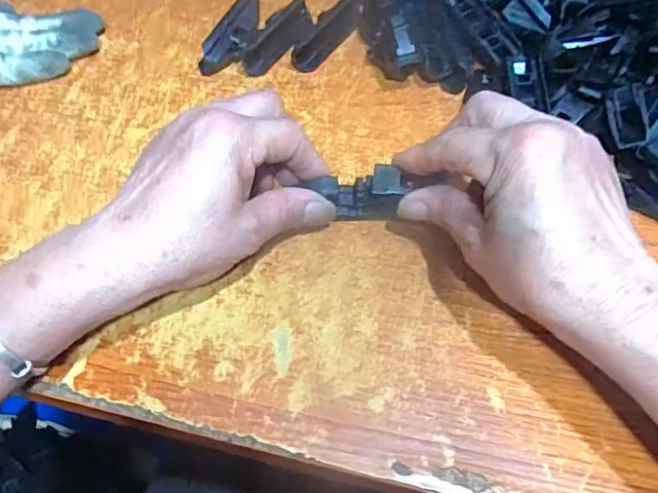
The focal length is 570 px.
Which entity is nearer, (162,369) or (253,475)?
(162,369)

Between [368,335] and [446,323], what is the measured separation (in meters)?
0.041

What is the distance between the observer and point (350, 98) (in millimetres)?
382

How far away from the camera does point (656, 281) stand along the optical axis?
0.763 ft

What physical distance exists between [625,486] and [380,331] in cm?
12.7

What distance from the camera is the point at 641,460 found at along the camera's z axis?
261mm

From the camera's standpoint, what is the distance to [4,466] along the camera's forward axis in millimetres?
730

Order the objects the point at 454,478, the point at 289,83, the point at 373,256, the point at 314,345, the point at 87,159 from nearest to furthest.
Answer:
the point at 454,478
the point at 314,345
the point at 373,256
the point at 87,159
the point at 289,83

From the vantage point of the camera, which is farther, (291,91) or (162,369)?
(291,91)

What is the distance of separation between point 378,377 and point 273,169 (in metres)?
0.134

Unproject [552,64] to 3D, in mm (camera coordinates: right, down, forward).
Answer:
(140, -114, 373)

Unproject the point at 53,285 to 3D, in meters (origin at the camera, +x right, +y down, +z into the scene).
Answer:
(-0.117, 0.017, 0.232)

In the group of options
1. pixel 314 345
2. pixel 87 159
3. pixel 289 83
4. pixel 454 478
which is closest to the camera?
pixel 454 478

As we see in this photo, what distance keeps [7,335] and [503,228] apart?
8.30 inches

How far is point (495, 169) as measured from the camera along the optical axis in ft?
0.815

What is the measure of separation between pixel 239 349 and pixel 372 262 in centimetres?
8.7

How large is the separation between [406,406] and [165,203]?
5.85 inches

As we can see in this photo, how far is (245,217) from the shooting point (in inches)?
10.74

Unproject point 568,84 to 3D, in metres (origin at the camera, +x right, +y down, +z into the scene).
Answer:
(0.145, -0.098, 0.359)

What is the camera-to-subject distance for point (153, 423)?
262 mm

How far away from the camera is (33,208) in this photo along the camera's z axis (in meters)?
0.327

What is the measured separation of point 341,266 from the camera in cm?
31.2

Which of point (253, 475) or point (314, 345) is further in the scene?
point (253, 475)
